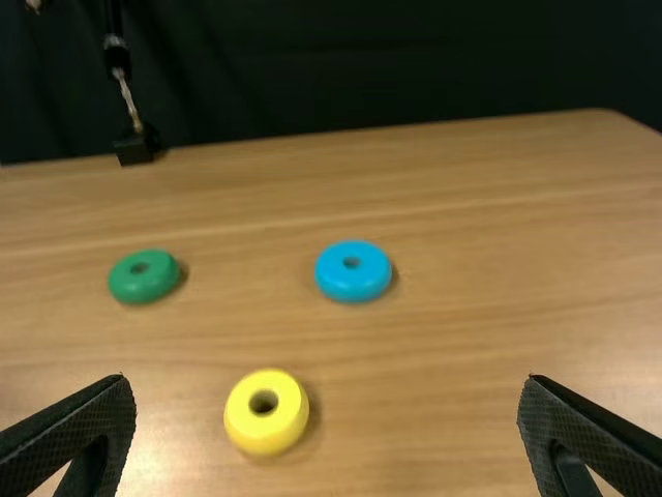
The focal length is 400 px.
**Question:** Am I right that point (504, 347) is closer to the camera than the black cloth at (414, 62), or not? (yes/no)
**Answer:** yes

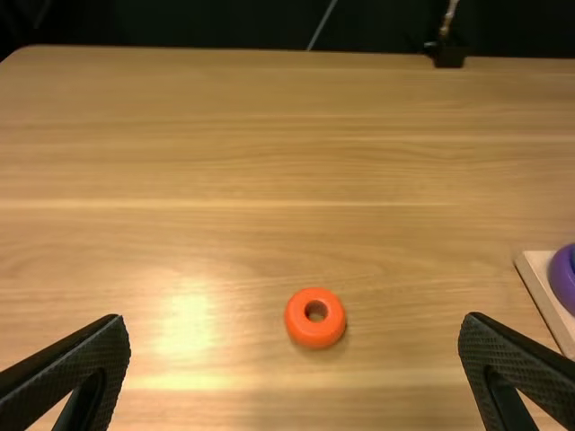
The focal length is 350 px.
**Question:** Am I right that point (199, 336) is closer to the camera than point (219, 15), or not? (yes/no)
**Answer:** yes

